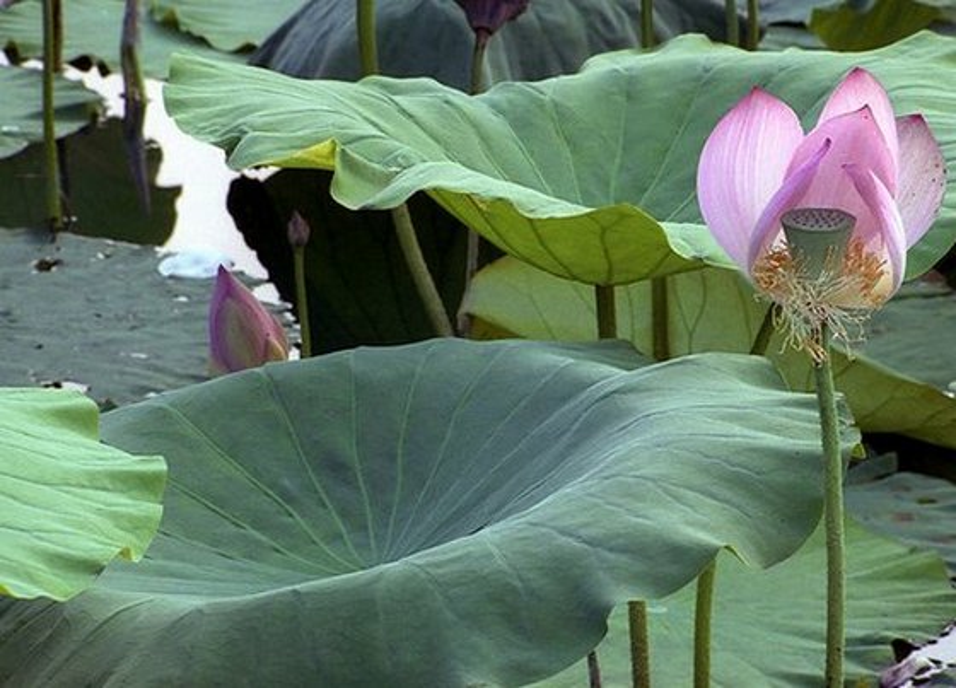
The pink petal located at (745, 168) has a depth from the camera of 1.9 m.
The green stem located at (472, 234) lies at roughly 2.8 m from the camera.
